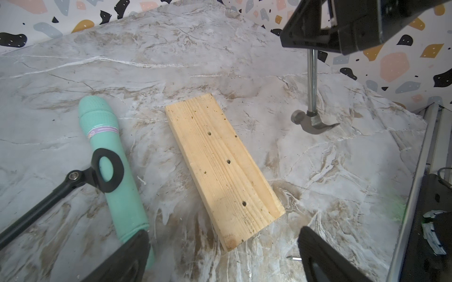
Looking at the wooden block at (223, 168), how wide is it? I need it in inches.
about 3.1 in
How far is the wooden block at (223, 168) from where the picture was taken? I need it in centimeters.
about 19.9 cm
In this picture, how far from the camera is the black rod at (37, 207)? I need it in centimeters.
about 16.4 cm
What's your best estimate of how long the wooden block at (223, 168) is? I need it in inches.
about 7.7 in
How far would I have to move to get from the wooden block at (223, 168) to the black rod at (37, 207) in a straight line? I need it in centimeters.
about 19.9 cm
